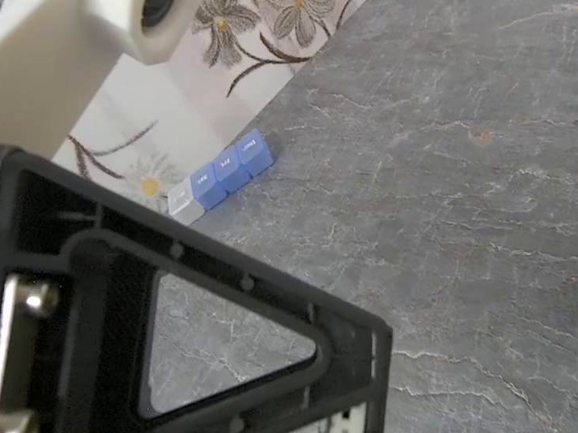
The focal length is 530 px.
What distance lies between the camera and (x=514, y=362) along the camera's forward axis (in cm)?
28.3

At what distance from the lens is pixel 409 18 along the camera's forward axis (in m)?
0.534

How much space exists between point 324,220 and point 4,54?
0.325 m

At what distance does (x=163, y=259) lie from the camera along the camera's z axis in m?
0.101

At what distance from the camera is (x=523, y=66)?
0.406 metres

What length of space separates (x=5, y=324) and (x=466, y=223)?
0.311 m

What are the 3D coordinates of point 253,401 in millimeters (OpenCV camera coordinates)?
(-6, 31, 98)

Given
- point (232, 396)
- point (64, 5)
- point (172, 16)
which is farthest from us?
point (172, 16)

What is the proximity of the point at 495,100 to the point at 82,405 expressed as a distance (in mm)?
379

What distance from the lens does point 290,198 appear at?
1.540ft

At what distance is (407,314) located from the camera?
0.338 meters

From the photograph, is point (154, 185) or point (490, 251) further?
point (154, 185)

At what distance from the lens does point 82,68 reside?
0.141m

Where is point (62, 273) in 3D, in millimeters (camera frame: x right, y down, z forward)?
(-39, 9, 97)

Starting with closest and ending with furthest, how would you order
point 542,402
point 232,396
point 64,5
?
point 232,396, point 64,5, point 542,402

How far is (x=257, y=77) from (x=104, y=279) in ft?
1.988

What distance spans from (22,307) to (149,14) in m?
0.077

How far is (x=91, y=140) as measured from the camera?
608 millimetres

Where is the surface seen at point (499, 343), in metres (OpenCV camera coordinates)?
(0.121, 0.067, 0.294)

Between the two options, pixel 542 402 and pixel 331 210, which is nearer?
pixel 542 402

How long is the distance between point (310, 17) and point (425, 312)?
0.465 meters

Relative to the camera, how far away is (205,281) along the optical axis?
0.335ft

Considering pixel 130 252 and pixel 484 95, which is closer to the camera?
pixel 130 252
